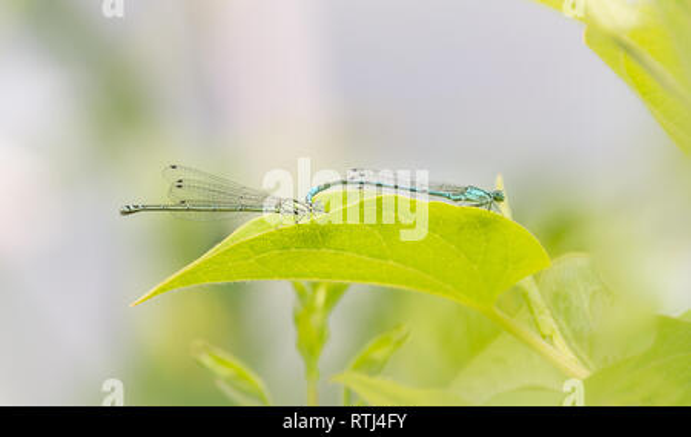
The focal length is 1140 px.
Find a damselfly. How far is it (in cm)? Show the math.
Location: (217, 197)
Edges: (122, 207), (314, 207)
Size in the image = 314 - 122 = 192 px
Real size ≈ 3.4 cm
Distance = focal length * real size / size in the image = 1140 * 3.4 / 192 = 20.2 cm
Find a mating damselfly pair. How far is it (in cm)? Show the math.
Location: (258, 201)
Edges: (120, 210), (501, 192)
Size in the image = sqrt((501 - 120)^2 + (210 - 192)^2) = 381 px
Real size ≈ 6.7 cm
Distance = focal length * real size / size in the image = 1140 * 6.7 / 381 = 20.0 cm
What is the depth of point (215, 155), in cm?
27.0
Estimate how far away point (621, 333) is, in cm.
15.3
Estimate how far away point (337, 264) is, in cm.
13.9
